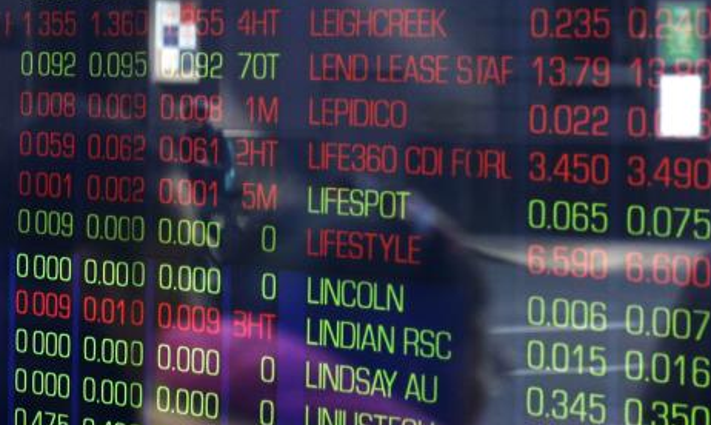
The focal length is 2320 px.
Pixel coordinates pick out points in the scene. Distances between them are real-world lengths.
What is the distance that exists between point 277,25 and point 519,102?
540 mm

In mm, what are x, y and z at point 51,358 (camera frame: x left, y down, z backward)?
(581, 278, -4411)

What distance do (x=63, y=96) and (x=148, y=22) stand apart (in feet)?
0.88

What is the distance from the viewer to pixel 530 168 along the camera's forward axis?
11.8 ft

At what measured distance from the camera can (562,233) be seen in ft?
11.6

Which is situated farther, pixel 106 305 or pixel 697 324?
pixel 106 305

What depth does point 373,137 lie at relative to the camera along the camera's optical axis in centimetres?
382

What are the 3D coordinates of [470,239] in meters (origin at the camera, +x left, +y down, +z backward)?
(-0.18, 0.04, -3.67)

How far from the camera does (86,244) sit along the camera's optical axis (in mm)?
4349

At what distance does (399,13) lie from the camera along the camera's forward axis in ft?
12.3

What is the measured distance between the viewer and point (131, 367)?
14.0 feet

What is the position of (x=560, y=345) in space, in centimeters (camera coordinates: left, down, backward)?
(-31, 20, -355)

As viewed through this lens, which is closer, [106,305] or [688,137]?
[688,137]

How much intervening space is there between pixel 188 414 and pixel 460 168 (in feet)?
2.56

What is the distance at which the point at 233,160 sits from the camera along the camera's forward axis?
13.2 feet

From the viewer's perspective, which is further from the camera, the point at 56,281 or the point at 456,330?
the point at 56,281

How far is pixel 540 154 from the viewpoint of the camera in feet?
11.8

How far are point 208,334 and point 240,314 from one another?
9cm

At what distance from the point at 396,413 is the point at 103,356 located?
76 cm

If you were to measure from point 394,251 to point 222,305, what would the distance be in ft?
1.37

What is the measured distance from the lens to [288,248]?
12.9 feet
